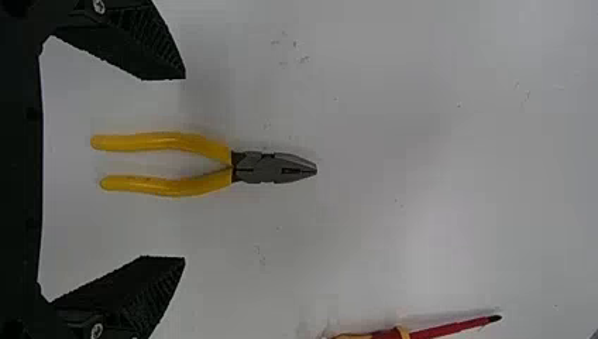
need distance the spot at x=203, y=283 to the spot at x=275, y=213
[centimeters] 9.9 cm.
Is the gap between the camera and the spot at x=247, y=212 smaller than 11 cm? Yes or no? No.
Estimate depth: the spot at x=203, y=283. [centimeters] 27.9 cm.
